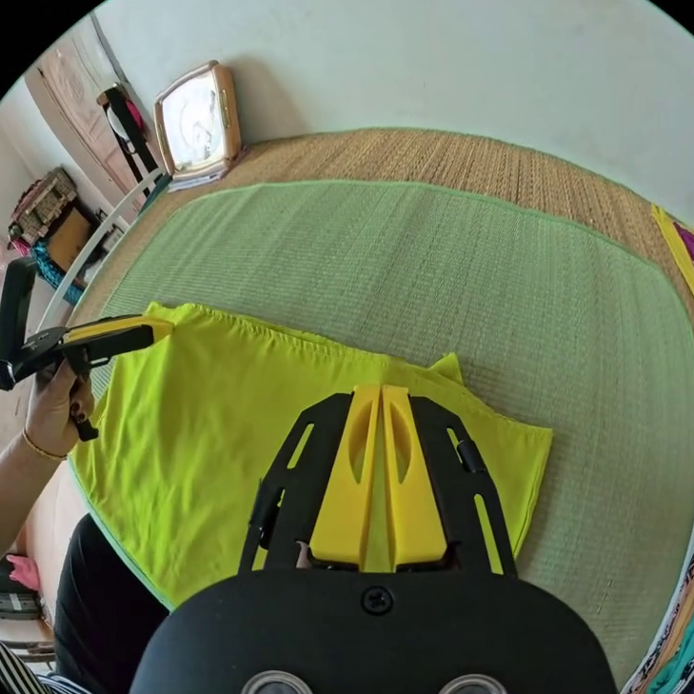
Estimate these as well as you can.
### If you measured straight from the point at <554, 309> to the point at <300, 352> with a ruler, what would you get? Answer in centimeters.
That's roughly 30.7 cm.

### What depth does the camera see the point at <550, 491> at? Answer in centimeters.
Its depth is about 17.3 cm.

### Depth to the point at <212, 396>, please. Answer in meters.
About 0.309 m.

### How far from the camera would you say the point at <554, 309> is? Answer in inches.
I'd estimate 10.2 in.

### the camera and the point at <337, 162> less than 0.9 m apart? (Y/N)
Y

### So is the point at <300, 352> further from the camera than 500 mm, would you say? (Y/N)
N

